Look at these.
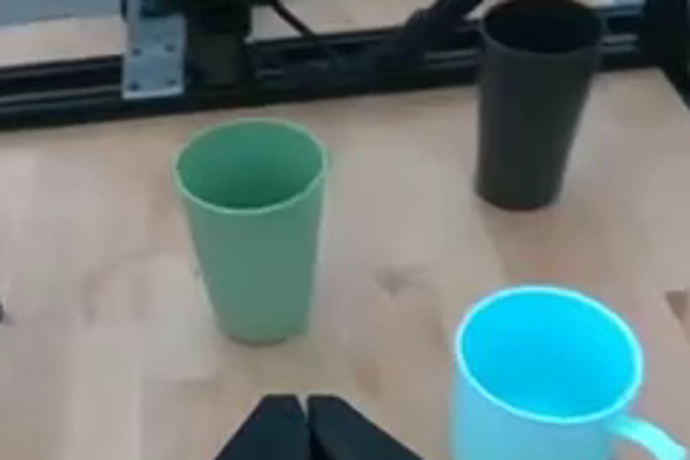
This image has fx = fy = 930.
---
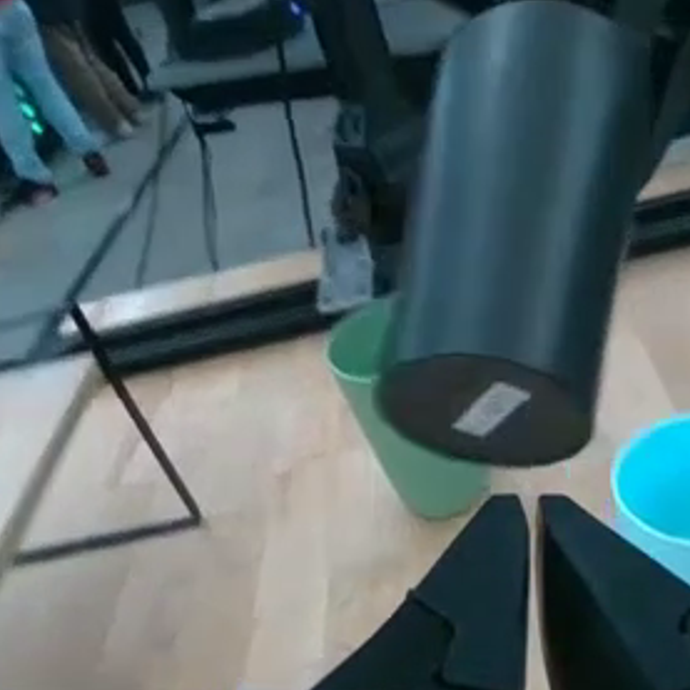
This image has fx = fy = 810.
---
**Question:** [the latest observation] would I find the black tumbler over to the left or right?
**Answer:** Right.

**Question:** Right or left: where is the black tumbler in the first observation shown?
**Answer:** Right.

